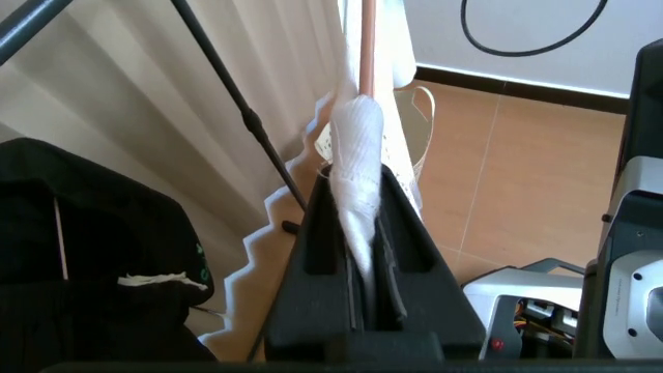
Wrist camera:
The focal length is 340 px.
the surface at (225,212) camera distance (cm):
121.6
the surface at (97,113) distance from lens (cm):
69.4
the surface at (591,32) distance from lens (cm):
124.3
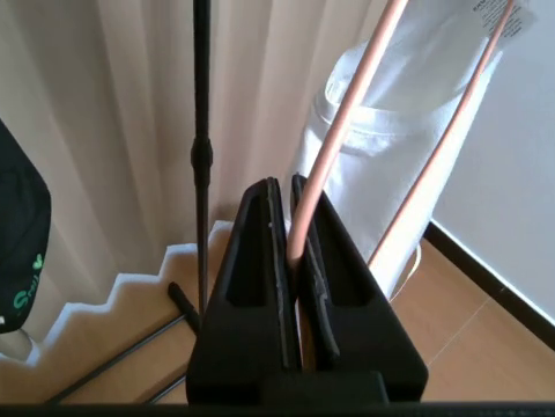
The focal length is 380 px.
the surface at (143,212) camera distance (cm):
105.5
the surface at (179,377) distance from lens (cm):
108.4
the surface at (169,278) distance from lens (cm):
129.4
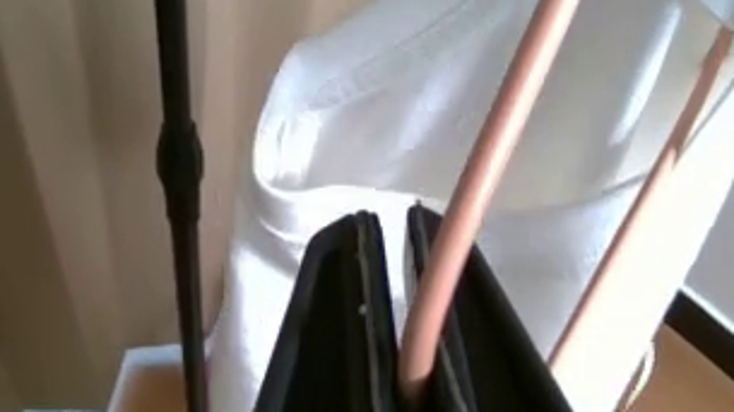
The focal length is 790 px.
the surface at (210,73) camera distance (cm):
92.1
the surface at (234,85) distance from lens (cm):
96.0
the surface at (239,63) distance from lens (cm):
94.4
